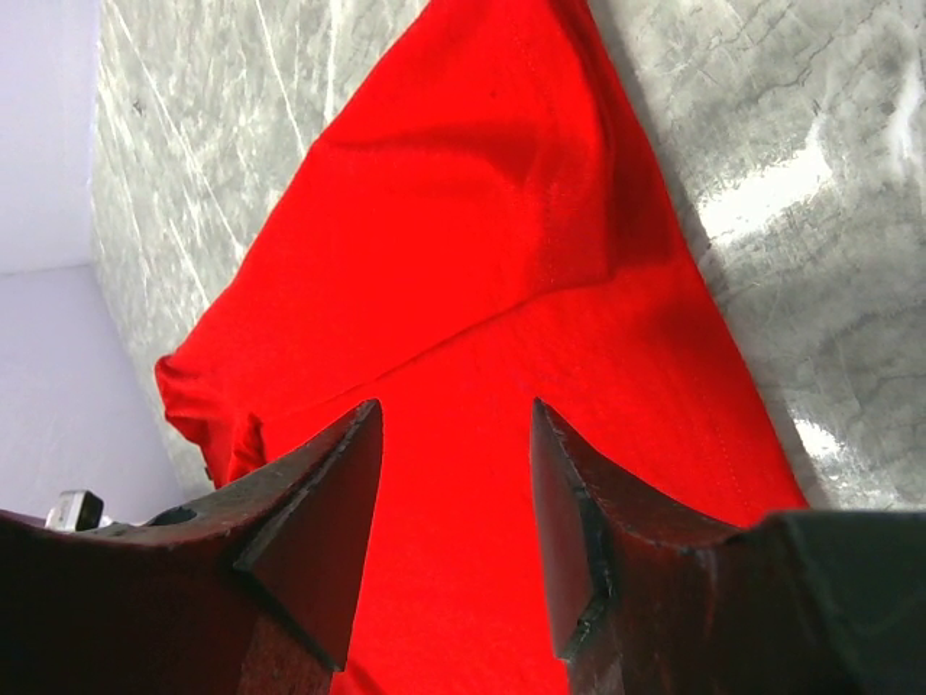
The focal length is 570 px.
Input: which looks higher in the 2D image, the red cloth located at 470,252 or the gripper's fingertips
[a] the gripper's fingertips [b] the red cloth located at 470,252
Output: [b]
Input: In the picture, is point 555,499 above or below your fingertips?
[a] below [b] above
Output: [a]
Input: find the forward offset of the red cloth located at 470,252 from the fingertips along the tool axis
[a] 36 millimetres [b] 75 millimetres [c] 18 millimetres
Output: [b]
